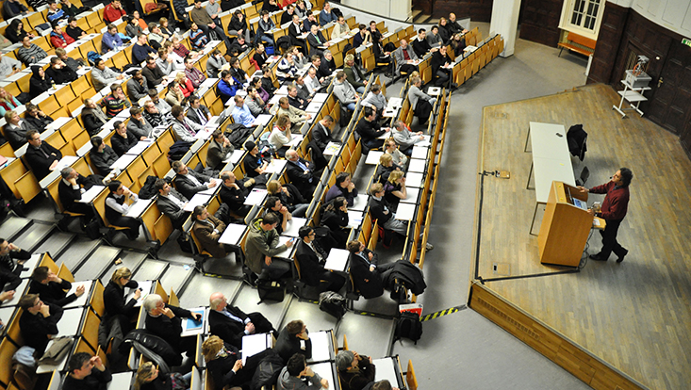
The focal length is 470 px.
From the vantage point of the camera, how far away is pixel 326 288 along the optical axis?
5785 mm

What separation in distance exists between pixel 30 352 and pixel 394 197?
4.66 meters

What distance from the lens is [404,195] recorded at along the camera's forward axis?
6.62 m

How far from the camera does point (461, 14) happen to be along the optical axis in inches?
613

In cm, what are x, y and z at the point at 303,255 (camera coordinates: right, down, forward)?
(-50, 72, 552)

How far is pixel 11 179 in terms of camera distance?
6.35m

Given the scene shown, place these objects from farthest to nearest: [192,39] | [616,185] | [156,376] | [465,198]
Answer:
[192,39] > [465,198] > [616,185] > [156,376]

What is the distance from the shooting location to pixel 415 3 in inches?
627

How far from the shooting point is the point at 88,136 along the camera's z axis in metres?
7.61

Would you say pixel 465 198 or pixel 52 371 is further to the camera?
pixel 465 198

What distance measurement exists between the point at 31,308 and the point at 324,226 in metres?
3.24

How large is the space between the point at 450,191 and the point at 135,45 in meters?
7.18

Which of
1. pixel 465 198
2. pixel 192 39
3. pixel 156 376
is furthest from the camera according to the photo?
pixel 192 39

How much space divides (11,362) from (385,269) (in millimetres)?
3930

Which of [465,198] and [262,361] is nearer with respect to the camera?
[262,361]

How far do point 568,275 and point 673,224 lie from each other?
6.93ft

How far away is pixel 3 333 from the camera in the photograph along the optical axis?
441cm

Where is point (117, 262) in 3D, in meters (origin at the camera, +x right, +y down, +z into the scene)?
(-2.95, 0.87, 6.04)

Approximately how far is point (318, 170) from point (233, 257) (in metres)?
2.39

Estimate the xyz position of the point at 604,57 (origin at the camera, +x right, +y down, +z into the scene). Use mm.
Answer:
(6072, -3213, 10930)

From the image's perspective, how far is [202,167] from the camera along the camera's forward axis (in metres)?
7.29

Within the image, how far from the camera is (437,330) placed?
5707mm

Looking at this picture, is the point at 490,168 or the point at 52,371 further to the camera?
the point at 490,168
